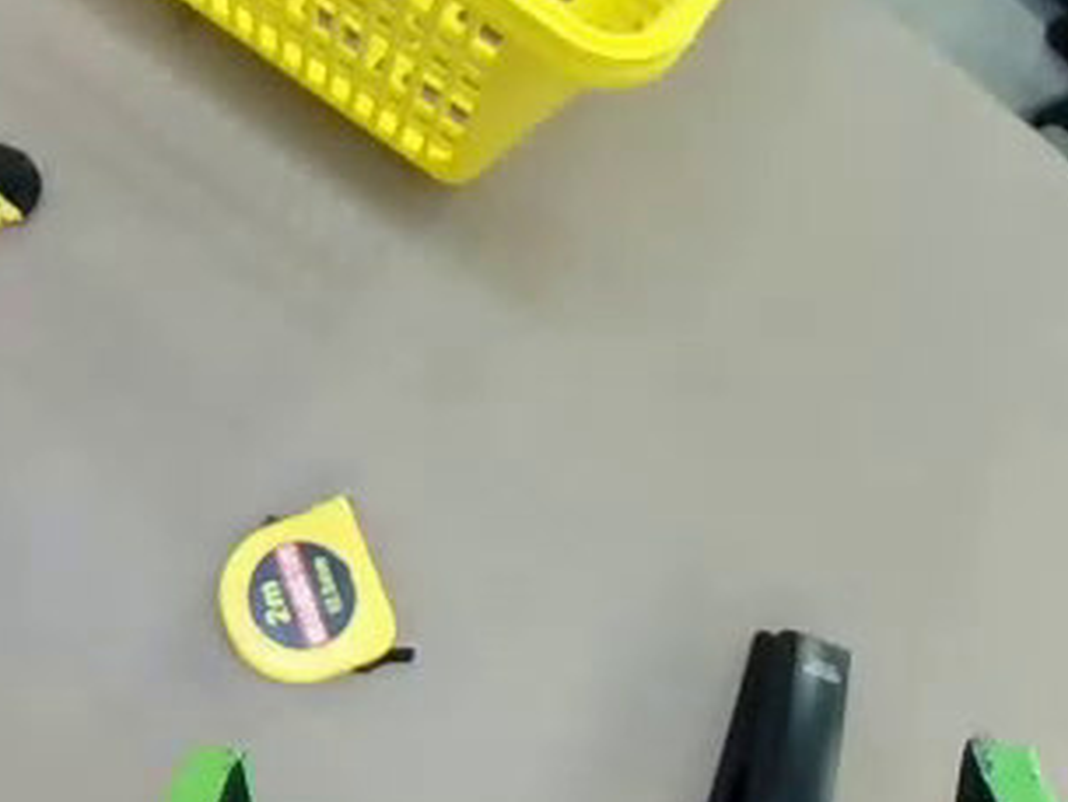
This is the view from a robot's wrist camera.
Question: How much jaw opening does the round yellow tape measure require?
1. 7.9 cm
2. 5.5 cm
Answer: 2

Question: From the camera, how far is the round yellow tape measure?
1. 41.4 cm
2. 171.4 cm
3. 20.3 cm
4. 84.2 cm
Answer: 1

